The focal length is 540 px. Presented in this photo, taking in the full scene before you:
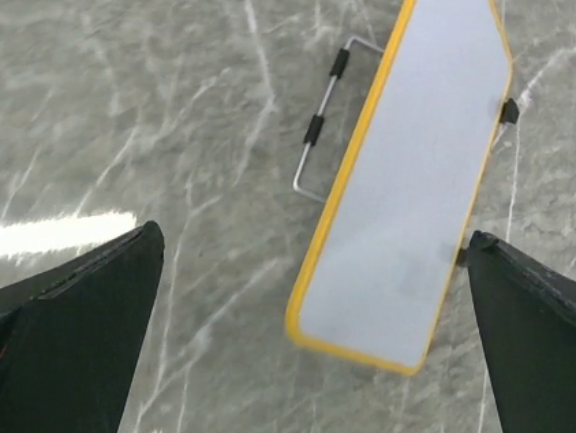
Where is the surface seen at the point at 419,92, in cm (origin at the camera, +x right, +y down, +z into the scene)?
(8.5, -8.0, 33.4)

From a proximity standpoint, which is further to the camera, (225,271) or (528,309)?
(225,271)

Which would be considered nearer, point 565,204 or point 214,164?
point 214,164

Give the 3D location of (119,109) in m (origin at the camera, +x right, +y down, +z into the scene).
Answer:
(-0.129, -0.083, 0.418)

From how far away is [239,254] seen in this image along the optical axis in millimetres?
432

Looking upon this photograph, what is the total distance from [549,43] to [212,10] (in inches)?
13.74

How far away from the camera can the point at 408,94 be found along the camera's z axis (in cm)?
32.5

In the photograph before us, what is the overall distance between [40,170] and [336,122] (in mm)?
235

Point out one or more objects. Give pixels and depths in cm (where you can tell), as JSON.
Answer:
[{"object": "whiteboard", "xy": [412, 160], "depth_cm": 35.3}, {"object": "wire stand", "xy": [315, 129]}]

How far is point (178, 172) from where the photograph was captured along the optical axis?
425 millimetres

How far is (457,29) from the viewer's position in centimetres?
35.4

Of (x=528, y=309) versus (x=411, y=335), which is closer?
(x=528, y=309)

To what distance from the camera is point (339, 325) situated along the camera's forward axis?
0.318 metres

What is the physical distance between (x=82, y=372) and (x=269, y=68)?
14.74 inches

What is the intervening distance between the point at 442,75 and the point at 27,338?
0.324 metres

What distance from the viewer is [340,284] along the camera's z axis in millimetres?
313

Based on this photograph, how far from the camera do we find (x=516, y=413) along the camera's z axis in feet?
0.360

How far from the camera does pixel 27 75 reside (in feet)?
1.327
